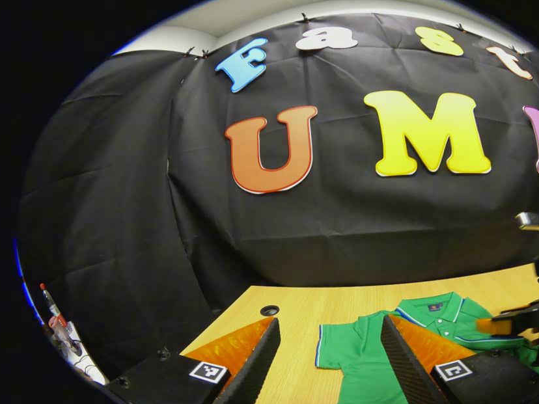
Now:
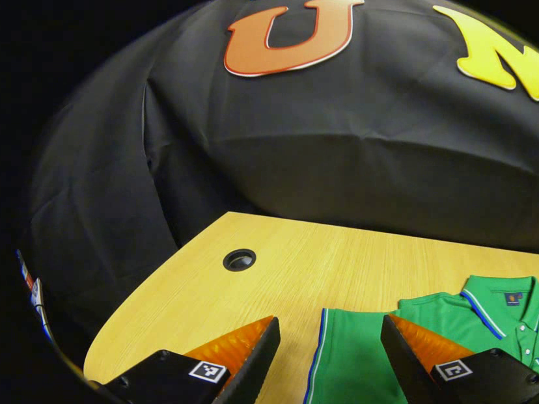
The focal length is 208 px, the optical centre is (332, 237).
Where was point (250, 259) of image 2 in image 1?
[275, 310]
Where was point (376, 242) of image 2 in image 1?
[347, 292]
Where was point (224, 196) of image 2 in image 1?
[245, 276]
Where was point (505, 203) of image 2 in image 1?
[425, 252]
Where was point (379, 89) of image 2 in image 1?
[331, 205]
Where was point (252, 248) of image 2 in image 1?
[275, 304]
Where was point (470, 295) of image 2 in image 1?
[401, 310]
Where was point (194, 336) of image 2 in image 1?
hidden
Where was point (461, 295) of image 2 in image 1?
[396, 310]
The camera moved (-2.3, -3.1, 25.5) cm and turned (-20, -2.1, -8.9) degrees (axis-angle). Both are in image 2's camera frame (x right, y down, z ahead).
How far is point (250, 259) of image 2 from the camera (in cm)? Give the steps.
In image 1: (275, 310)
Lens distortion: too large to triangulate
Estimated depth ≈ 29.9 cm
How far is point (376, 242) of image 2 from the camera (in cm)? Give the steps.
In image 1: (347, 292)
Lens distortion: too large to triangulate
Estimated depth ≈ 34.7 cm
